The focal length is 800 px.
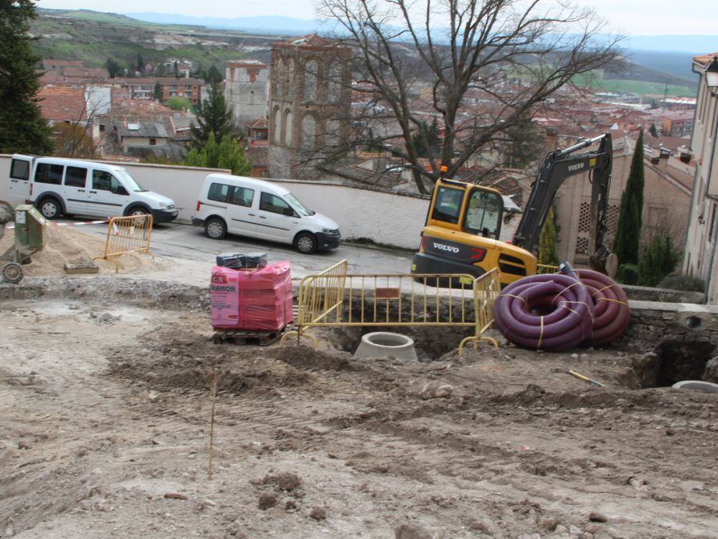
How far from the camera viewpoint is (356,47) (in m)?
30.2

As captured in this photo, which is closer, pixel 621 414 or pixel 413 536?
pixel 413 536

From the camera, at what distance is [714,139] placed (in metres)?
19.1

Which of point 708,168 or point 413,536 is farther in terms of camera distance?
point 708,168

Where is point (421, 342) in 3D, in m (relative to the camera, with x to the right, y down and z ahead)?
(1.04, 1.21, 13.39)

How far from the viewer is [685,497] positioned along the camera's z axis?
6.24 meters

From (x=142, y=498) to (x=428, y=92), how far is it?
3083 cm

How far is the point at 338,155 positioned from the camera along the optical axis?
99.3 feet

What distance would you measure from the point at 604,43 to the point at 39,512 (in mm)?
27129

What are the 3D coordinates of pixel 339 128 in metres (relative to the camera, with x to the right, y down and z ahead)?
(-0.81, -5.76, 32.90)

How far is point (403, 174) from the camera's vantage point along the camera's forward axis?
1596 inches

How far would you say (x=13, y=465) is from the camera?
7.16 meters

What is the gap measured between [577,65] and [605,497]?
25.1m

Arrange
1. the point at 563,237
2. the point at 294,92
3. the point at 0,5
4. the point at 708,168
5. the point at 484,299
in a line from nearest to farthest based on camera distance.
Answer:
the point at 484,299
the point at 708,168
the point at 0,5
the point at 563,237
the point at 294,92

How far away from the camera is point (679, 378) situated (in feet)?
38.7

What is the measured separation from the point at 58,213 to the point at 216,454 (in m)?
17.7

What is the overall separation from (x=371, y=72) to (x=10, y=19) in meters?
13.1

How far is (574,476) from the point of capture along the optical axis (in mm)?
6683

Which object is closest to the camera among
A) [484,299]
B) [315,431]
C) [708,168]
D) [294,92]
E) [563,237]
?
[315,431]

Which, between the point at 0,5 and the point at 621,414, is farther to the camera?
the point at 0,5

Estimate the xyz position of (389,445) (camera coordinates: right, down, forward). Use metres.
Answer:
(0.29, 1.64, 7.49)

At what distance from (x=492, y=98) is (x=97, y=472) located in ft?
88.1

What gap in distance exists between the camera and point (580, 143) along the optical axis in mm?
15525
